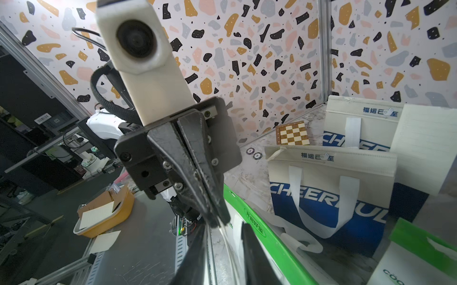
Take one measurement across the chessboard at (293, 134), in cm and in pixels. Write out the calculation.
Real size ~ 12.0 cm
Edges: (276, 138), (306, 132)
Size in the image = sqrt((306 - 276)**2 + (138 - 132)**2) = 31 px
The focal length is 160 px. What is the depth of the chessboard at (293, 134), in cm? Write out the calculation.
Depth = focal length * real size / size in the image = 160 * 12.0 / 31 = 61.9 cm
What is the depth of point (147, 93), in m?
0.118
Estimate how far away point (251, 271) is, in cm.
6.4
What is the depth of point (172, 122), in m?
0.124
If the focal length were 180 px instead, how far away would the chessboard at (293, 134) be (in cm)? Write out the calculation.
Depth = focal length * real size / size in the image = 180 * 12.0 / 31 = 69.7 cm
